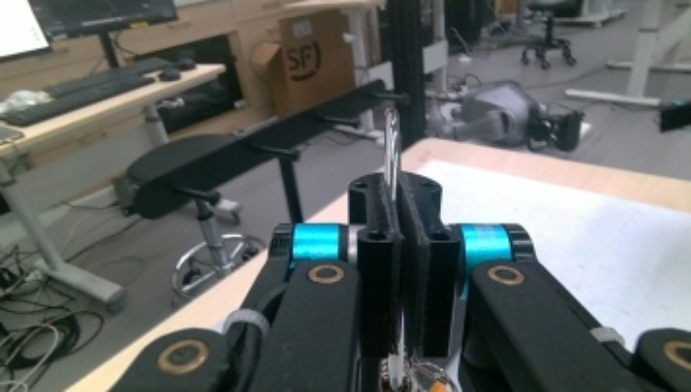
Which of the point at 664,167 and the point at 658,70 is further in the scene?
the point at 658,70

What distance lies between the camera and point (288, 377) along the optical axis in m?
0.05

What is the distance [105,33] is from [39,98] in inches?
13.61

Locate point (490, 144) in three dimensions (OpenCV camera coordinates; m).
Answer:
(0.669, -0.238, 1.943)

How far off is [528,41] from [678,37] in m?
1.20

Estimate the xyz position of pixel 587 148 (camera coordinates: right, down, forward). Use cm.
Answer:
(114.4, -22.5, 196.8)

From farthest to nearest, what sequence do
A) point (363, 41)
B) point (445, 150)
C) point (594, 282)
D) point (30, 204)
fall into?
point (363, 41) → point (30, 204) → point (445, 150) → point (594, 282)

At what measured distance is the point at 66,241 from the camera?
1894 millimetres

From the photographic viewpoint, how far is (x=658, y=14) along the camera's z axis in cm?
215.7

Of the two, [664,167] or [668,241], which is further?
[664,167]

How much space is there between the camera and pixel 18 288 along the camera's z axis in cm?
159.8

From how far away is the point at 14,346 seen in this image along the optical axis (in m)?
1.32

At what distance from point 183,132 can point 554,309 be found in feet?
8.98

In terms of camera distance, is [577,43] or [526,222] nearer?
[526,222]

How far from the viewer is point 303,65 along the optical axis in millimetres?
2533

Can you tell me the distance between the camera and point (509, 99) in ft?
6.28

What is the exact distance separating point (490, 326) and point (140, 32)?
8.382 feet

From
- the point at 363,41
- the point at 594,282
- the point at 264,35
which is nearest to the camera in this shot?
the point at 594,282

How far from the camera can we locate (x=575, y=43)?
11.802 ft

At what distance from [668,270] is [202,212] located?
110.8cm

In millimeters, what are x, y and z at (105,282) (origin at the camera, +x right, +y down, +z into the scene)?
(-836, 302, 1471)

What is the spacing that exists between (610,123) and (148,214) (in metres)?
2.47

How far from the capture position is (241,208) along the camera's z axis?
1.91 metres
